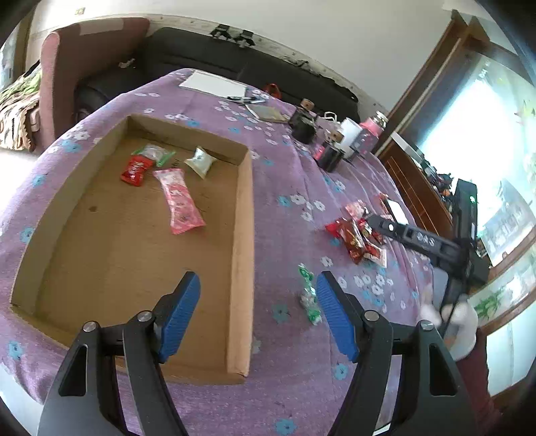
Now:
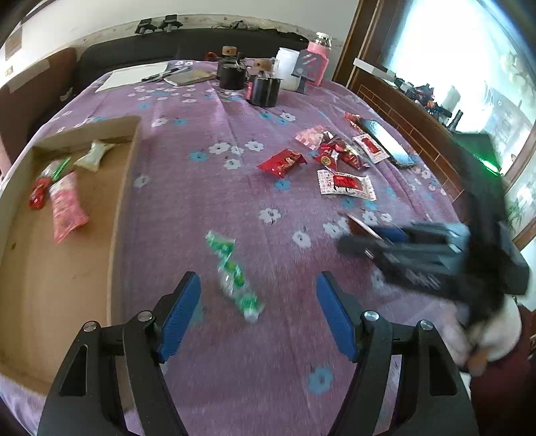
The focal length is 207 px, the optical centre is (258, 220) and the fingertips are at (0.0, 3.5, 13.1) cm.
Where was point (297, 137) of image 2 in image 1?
[347, 207]
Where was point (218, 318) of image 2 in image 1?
[295, 320]
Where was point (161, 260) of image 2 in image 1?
[263, 275]
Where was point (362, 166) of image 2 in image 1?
[383, 241]
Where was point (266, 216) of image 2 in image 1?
[325, 262]
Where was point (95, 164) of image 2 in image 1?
[203, 172]
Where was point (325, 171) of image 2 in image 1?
[360, 238]
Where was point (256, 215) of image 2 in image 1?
[319, 259]
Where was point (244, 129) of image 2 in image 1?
[313, 188]
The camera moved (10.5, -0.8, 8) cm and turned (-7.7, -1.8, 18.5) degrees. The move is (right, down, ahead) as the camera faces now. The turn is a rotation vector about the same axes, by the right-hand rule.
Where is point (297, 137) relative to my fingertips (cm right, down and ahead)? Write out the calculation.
Same point in image 1: (347, 207)
Lens distortion: too large to triangulate
Depth ≈ 28.9 cm
Right of the camera ≈ 6.0 cm
Down from the camera ≈ -12.4 cm
From the fingertips = (right, down, depth) − fingertips = (6.0, -12.4, 28.9) − (0.0, 3.5, 13.1) = (6.0, -15.9, 15.8) cm
Between the fingers? no
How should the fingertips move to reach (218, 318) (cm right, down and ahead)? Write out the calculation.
Same point in image 1: (295, 320)
Lens distortion: too large to triangulate
Depth ≈ 13.6 cm
Right of the camera ≈ -2.9 cm
Down from the camera ≈ 7.1 cm
From the fingertips = (right, down, depth) − fingertips = (-2.9, 7.1, 13.6) − (0.0, 3.5, 13.1) = (-2.9, 3.6, 0.5) cm
Between the fingers? no
